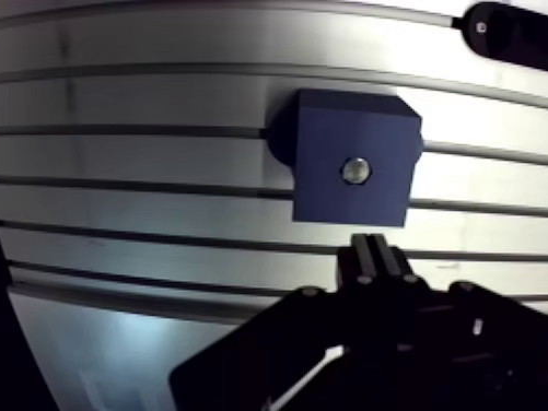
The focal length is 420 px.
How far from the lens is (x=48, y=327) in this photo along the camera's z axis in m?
0.415

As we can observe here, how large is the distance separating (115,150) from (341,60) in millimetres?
196

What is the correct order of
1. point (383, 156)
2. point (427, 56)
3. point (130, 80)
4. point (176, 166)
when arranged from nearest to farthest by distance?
point (383, 156)
point (427, 56)
point (130, 80)
point (176, 166)

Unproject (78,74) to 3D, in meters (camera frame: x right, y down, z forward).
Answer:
(-0.162, -0.107, 0.307)

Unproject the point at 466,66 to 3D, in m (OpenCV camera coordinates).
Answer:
(0.145, -0.106, 0.281)

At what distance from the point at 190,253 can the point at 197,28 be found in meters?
0.192

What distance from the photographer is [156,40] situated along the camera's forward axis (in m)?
0.291

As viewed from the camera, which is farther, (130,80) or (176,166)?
(176,166)

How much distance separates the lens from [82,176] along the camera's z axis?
0.345 meters

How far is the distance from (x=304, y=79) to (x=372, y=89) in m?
0.051

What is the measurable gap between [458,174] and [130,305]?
1.084 feet

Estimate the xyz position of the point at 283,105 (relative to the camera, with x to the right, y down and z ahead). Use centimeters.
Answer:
(0.7, -7.5, 30.8)

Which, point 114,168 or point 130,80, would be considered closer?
point 130,80

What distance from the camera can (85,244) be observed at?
377mm

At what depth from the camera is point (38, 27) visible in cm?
28.8

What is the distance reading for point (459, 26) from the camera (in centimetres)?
27.6

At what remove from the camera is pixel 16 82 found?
0.310 meters

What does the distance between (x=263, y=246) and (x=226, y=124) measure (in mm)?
114

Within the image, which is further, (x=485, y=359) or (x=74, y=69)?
(x=74, y=69)

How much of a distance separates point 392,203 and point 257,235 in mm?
135

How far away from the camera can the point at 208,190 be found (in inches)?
13.71

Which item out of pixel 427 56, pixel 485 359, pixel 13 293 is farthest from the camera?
pixel 13 293

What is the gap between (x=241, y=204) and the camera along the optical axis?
34.7 centimetres
